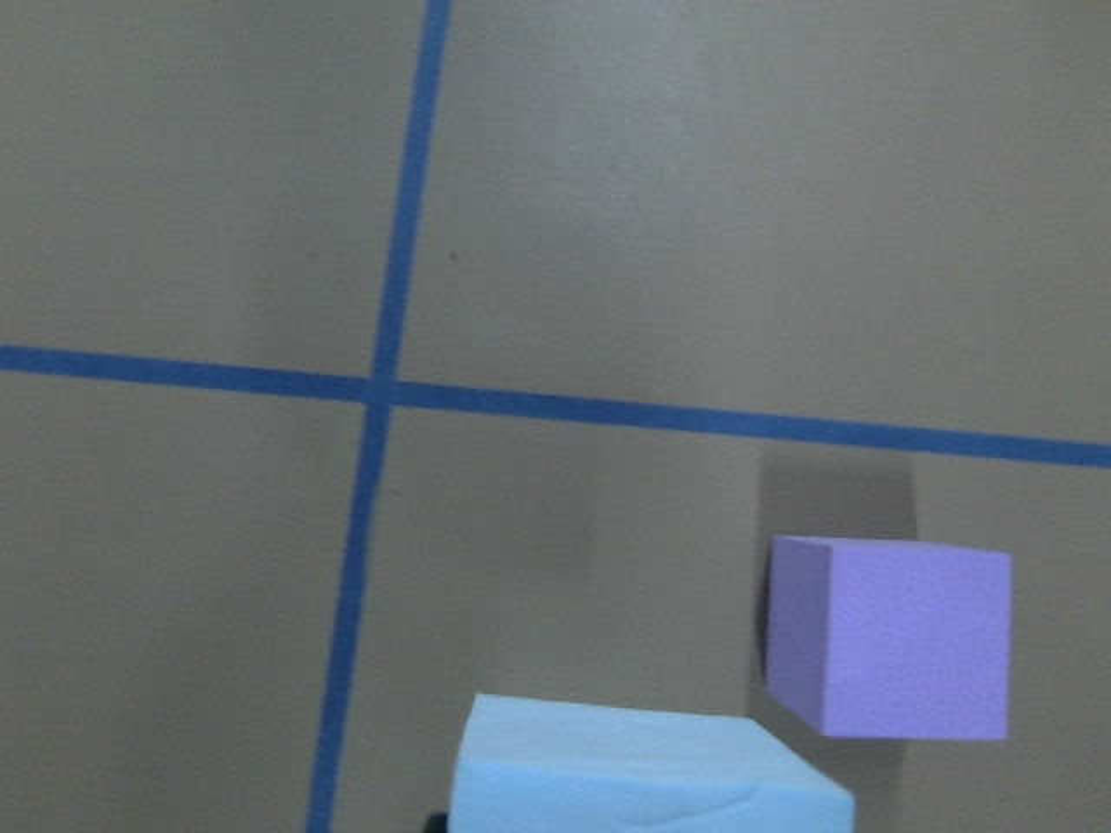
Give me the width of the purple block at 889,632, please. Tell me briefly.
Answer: For the purple block at 889,632, the width is 8.4 centimeters.
